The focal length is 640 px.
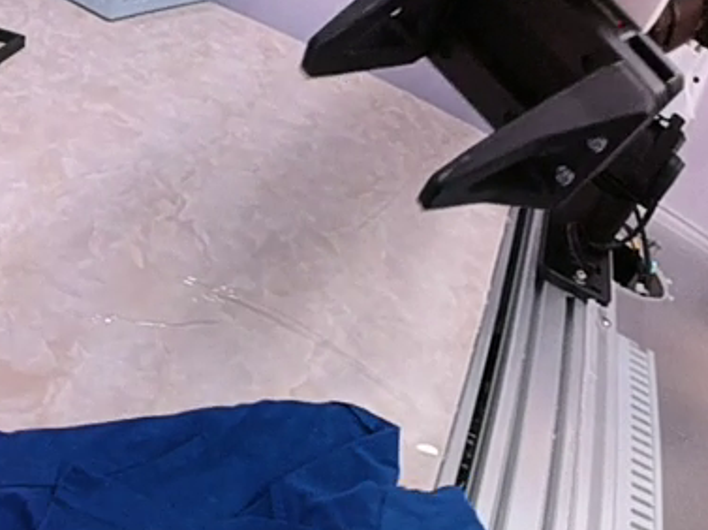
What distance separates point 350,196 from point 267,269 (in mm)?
125

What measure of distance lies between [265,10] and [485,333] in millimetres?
548

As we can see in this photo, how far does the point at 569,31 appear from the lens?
0.676ft

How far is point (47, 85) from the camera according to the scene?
479mm

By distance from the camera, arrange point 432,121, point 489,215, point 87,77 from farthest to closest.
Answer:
point 432,121 → point 489,215 → point 87,77

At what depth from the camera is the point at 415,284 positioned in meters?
0.451

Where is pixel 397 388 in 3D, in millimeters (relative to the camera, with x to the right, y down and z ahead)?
(25, 70, 370)

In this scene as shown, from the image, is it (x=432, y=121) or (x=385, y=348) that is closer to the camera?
(x=385, y=348)

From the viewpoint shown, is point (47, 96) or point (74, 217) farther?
point (47, 96)

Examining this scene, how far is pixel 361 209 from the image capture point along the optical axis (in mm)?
498

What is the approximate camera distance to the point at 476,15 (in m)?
0.234

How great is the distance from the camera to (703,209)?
74.2cm

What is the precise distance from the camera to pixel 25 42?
518 mm

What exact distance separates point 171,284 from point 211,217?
2.92 inches

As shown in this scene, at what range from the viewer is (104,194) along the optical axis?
0.405 m

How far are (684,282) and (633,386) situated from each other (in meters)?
0.225

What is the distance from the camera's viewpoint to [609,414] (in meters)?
0.417

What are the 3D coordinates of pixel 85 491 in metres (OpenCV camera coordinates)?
(-0.112, 0.093, 0.246)

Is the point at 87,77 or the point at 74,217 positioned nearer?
the point at 74,217

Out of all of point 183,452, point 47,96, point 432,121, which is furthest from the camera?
point 432,121

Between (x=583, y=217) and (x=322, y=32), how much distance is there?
42.2cm

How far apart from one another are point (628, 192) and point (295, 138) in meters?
0.285

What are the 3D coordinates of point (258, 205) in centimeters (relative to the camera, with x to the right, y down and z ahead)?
(-6.7, -4.1, 45.5)
